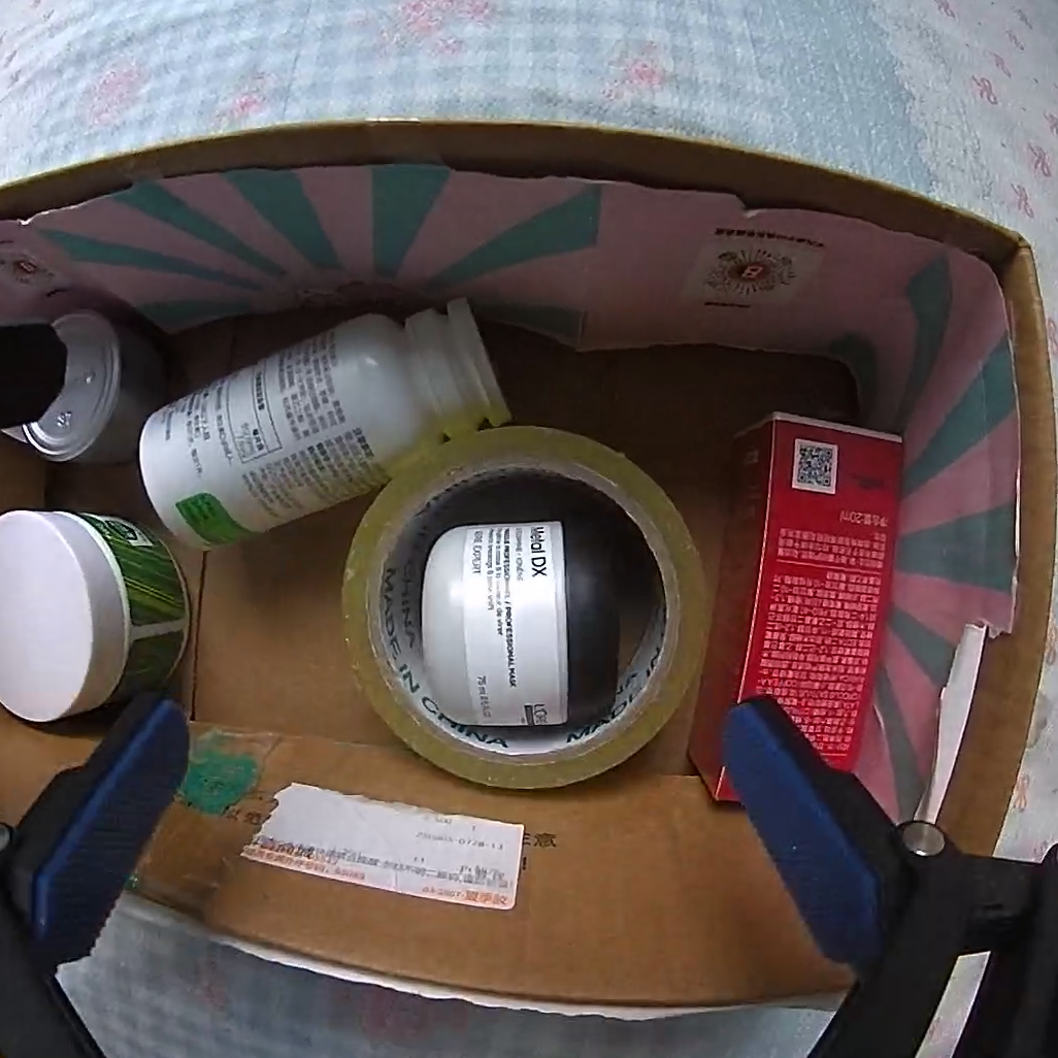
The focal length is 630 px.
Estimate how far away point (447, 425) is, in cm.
16.4
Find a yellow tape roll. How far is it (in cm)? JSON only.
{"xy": [395, 633], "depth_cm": 16.9}
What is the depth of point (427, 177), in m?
0.117
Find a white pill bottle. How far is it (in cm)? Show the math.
Location: (307, 437)
Edge pixels: (285, 348), (350, 499)
Span in pixels = sqrt((350 - 285)^2 + (499 - 348)^2) = 164 px
Real span ≈ 4.6 cm
Depth = focal length * real span / span in pixels = 630 * 4.6 / 164 = 17.7 cm
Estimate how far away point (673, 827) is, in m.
0.149
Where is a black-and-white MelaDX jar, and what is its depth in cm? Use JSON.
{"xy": [534, 623], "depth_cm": 14.5}
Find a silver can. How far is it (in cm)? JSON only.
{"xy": [86, 401], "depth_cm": 18.0}
